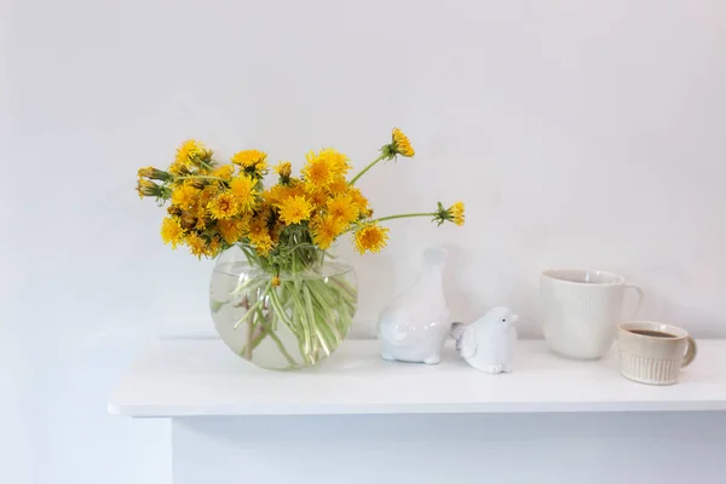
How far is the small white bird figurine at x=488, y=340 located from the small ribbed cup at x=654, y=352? 167 mm.
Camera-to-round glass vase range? 1010 mm.
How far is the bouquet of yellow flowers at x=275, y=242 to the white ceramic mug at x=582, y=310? 339 mm.
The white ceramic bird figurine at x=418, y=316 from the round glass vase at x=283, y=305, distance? 146 mm.
